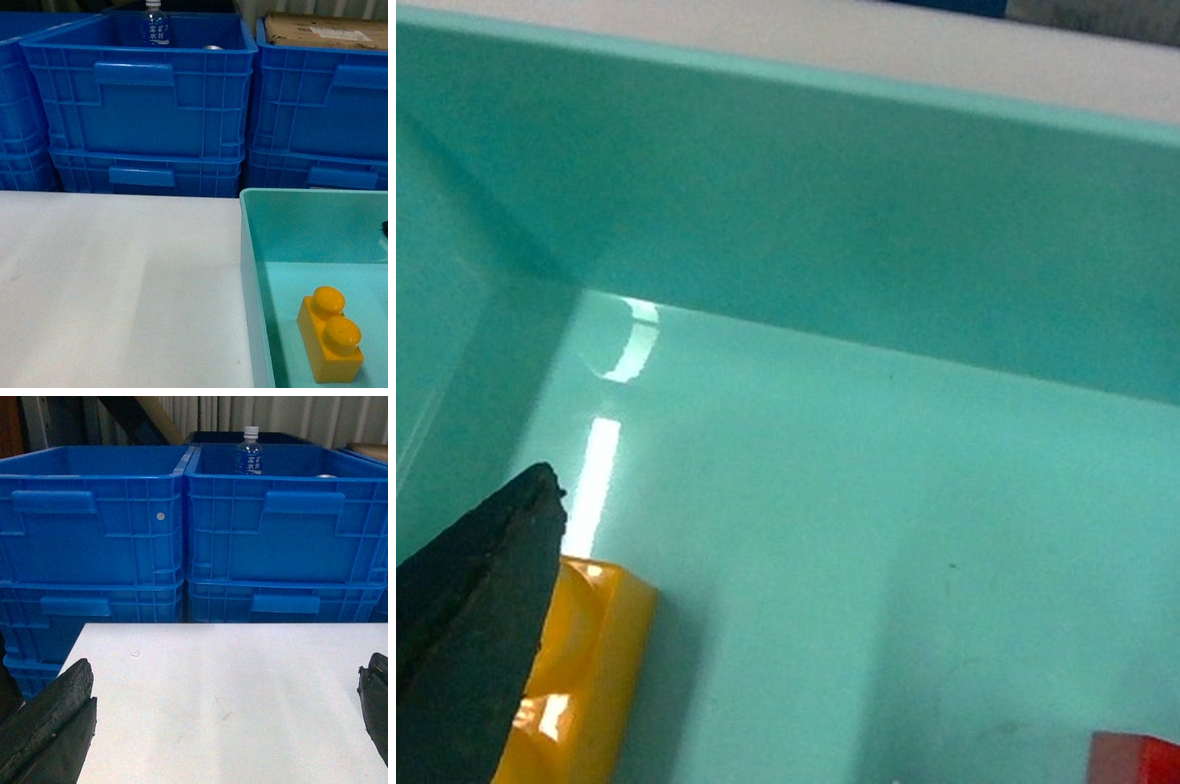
- does the gripper's pointing line pass within 5 cm of the box at pixel <774, 195>
- yes
- If we only count the gripper's forward direction, how far is the box at pixel <774, 195> from the fingertips in cm? No need to be exact. Tell me briefly.
- 9 cm ahead.
